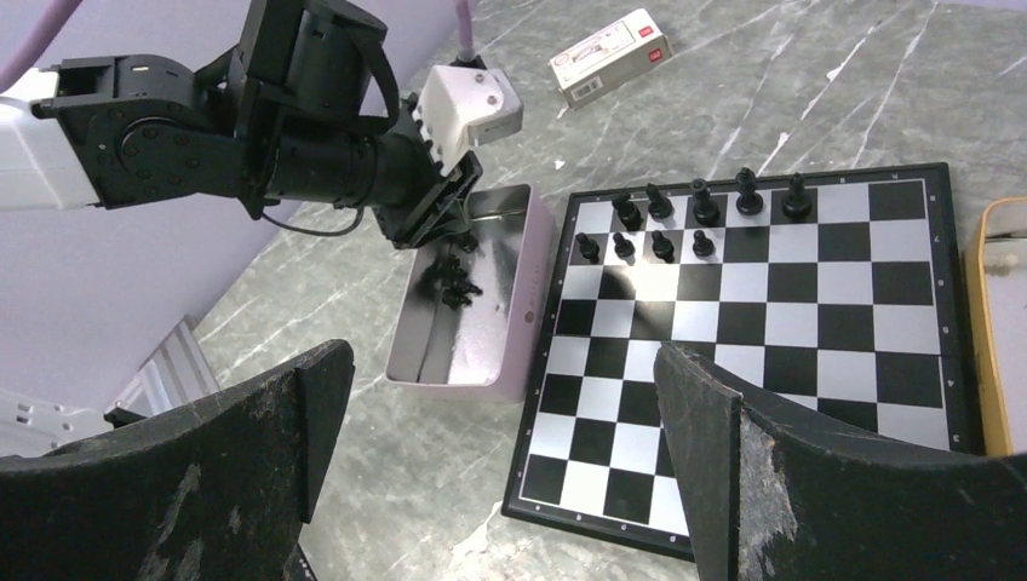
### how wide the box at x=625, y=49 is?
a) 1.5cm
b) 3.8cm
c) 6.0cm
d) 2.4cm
c

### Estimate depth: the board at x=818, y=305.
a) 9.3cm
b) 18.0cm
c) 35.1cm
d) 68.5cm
c

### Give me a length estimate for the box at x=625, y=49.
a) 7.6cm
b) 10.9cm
b

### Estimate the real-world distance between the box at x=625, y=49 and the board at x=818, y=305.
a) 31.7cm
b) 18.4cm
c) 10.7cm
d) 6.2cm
a

